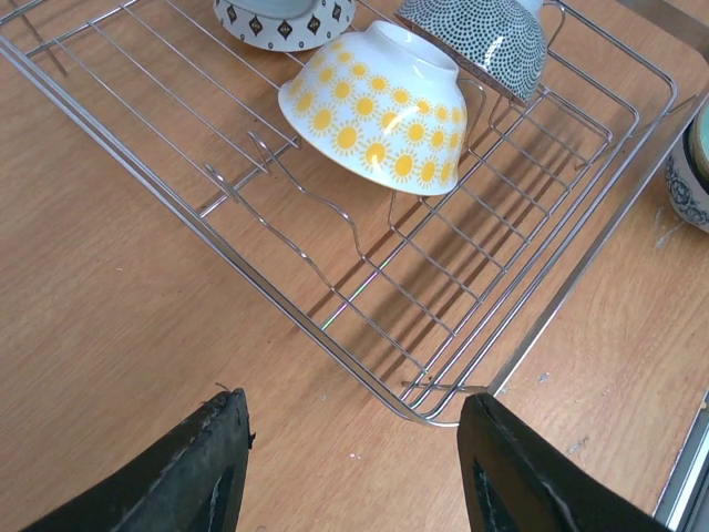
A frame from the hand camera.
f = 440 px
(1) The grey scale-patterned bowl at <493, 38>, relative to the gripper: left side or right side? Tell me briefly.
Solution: Going by the photo, right.
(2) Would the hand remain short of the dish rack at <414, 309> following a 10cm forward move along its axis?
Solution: Yes.
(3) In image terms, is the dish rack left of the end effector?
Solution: No.
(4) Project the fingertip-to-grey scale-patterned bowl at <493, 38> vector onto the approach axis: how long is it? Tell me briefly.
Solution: Around 21.8cm to go.
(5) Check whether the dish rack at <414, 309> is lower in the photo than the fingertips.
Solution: No.
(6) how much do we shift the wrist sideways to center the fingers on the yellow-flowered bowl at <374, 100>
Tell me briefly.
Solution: Roughly 0.9cm to the right for the yellow-flowered bowl at <374, 100>.
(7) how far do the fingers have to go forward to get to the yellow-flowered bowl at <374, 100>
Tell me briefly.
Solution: Estimated 15.6cm.
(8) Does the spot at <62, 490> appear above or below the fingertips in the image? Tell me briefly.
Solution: In the image, the spot at <62, 490> is below the fingertips.
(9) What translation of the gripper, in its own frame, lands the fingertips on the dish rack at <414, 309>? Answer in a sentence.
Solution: The fingertips will meet the dish rack at <414, 309> after a gripper-frame move of 4.1cm to the right, 8.9cm down and 18.7cm forward.
